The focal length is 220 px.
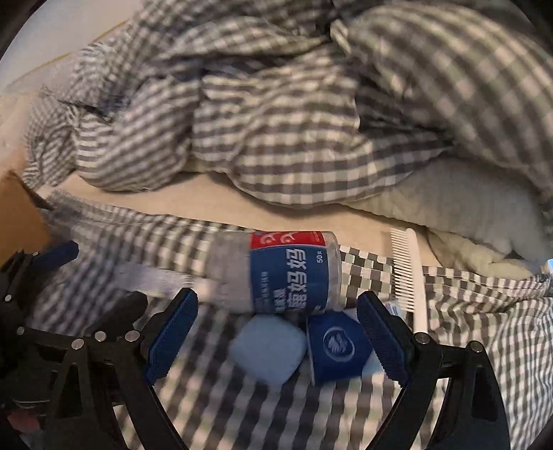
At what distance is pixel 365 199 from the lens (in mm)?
201

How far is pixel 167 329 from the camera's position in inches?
2.89

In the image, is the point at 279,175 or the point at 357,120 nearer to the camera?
the point at 357,120

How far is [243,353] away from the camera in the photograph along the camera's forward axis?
0.131 meters

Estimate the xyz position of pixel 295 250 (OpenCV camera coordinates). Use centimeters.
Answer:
(1.2, 1.6, 13.8)

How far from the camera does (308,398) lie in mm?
114

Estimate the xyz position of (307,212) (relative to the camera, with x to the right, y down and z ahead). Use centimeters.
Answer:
(3.6, -1.4, 24.8)

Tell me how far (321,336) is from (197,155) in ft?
0.789

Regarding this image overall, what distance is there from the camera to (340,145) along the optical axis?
16.5cm

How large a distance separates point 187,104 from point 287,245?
0.205 meters

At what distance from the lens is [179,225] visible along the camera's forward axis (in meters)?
0.212

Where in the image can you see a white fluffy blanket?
(473, 213)

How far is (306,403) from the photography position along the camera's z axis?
112 millimetres

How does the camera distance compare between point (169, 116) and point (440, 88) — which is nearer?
point (440, 88)

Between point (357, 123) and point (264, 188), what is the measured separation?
10.3cm

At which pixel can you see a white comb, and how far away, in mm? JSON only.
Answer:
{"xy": [409, 277], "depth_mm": 161}

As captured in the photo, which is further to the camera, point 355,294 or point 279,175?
point 279,175

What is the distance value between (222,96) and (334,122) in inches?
4.84

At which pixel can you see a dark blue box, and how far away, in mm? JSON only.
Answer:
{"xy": [337, 348], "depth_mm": 125}

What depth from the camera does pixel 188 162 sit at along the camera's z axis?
0.898 ft
